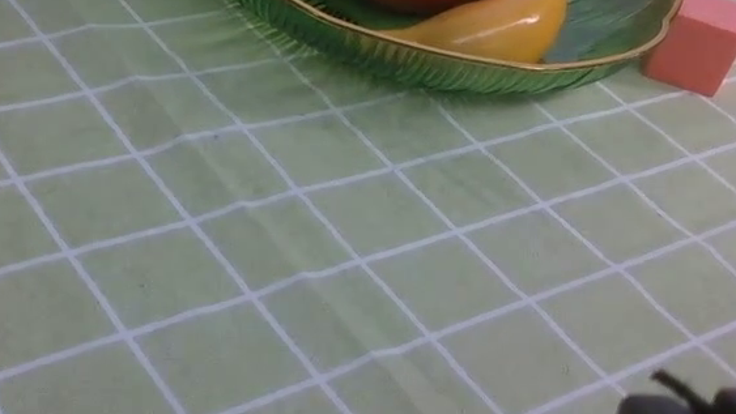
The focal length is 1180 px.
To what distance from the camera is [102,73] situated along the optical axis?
1.521ft

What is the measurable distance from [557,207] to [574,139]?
5.0 cm

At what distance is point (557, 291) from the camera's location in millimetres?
446

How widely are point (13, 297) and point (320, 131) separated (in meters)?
0.156

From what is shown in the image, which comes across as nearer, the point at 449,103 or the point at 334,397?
the point at 334,397

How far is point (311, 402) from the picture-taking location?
1.227ft

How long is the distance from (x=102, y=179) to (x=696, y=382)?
0.721ft

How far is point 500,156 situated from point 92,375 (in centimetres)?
21.2

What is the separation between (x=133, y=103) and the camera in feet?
1.499

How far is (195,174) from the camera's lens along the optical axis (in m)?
0.438

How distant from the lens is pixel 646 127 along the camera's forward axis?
543 millimetres

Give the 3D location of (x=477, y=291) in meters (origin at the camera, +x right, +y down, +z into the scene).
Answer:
(0.039, 0.031, 0.434)

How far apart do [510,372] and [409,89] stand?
152mm

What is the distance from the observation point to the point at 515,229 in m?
0.464

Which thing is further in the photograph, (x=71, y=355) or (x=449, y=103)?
(x=449, y=103)

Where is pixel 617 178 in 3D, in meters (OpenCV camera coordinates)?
(0.103, -0.012, 0.507)

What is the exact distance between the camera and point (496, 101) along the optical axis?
0.526 m

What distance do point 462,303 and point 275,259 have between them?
0.069 m

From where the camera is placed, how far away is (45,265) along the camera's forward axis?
1.246 ft

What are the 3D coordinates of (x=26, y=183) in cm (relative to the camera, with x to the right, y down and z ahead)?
(-12.0, -0.8, 40.6)

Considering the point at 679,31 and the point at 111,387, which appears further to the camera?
the point at 679,31
